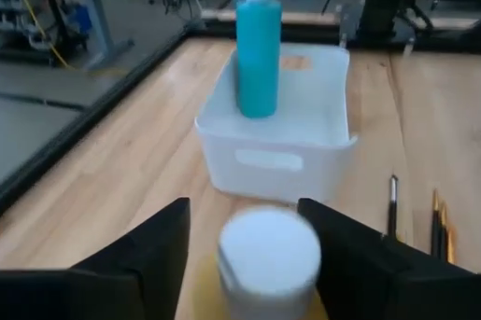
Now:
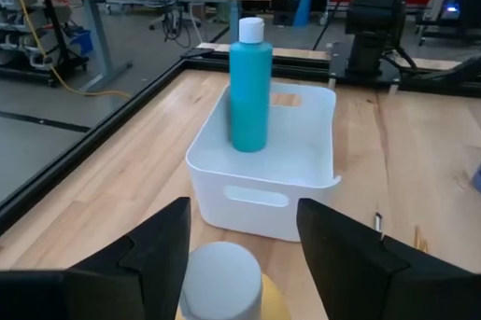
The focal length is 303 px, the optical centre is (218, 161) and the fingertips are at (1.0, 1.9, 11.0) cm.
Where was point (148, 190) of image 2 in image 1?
[157, 160]
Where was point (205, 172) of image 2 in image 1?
[216, 136]
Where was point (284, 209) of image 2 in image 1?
[298, 172]
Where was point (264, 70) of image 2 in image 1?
[274, 29]
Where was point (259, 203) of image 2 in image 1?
[272, 167]
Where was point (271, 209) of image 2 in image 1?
[285, 172]
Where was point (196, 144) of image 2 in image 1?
[205, 109]
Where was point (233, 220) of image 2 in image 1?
[246, 184]
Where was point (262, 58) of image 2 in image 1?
[271, 17]
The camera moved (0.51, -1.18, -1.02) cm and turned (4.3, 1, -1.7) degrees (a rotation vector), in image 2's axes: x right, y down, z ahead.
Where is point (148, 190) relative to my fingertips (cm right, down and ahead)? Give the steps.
Same point in image 1: (157, 160)
Lens distortion: small
With the camera's turn undone = (157, 160) rotated by (-4.3, -1, 1.7) degrees = (151, 181)
Disparity in y = 181 - 190 = -9 px, too small to triangulate
Depth ≈ 36.2 cm
Right of the camera = (x - centre x) × depth / focal length = (148 - 218) × 36.2 / 303 = -8.4 cm
Down from the camera = (y - centre y) × depth / focal length = (190 - 161) × 36.2 / 303 = 3.5 cm
From the fingertips = (right, down, depth) - fingertips = (-8.4, 3.5, 36.2) - (1.0, 1.9, 11.0) = (-9.4, 1.6, 25.2) cm
Between the fingers? no
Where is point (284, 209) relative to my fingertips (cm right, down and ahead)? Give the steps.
Same point in image 1: (298, 172)
Lens distortion: small
With the camera's turn undone = (298, 172) rotated by (-4.3, -1, 1.7) degrees = (292, 197)
Disparity in y = 197 - 209 = -12 px
Pixels from centre = 197 - 161 = 36 px
Depth = (focal length × move down - pixels from centre × move ahead) / disparity = (303 × (-1.18) - 36 × (-1.02)) / (-12) = (-357.54 - (-36.72)) / (-12) = -320.82 / (-12) = 26.7 cm
Right of the camera = (x - centre x) × depth / focal length = (284 - 218) × 26.7 / 303 = 5.8 cm
Down from the camera = (y - centre y) × depth / focal length = (209 - 161) × 26.7 / 303 = 4.2 cm
From the fingertips = (right, down, depth) - fingertips = (5.8, 4.2, 26.7) - (1.0, 1.9, 11.0) = (4.8, 2.3, 15.7) cm
Between the fingers? no
